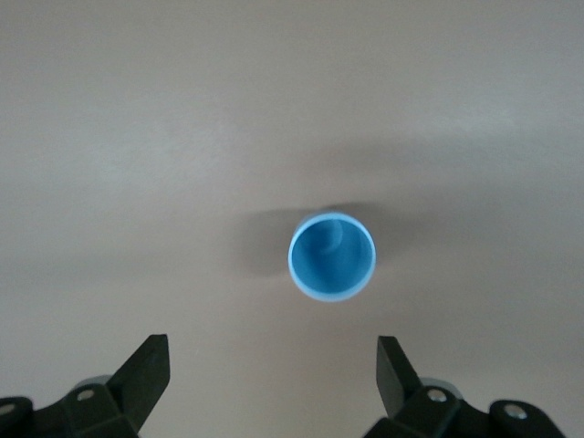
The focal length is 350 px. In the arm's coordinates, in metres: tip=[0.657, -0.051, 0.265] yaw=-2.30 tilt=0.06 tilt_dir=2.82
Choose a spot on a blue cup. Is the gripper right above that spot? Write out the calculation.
Blue cup: at (331, 253)
Going straight down, the gripper lands at: (280, 244)
Error right in the picture ≈ 0.058 m
Error up in the picture ≈ -0.010 m
Picture right, in the arm's axes = (cos(yaw), sin(yaw)) = (cos(-2.30), sin(-2.30)) = (-0.666, -0.746)
Picture up, in the arm's axes = (-sin(yaw), cos(yaw)) = (0.746, -0.666)
Move = error right × picture right + error up × picture up = 0.058 × (-0.666, -0.746) + (-0.010) × (0.746, -0.666) = (-0.046, -0.037) m
New position = tip + move = (0.657, -0.051) + (-0.046, -0.037) = (0.611, -0.088) m
Length of the move = √((-0.046)² + (-0.037)²) = 0.059 m
Lined up (within 0.02 m)? 0.059 ≥ 0.02, so no
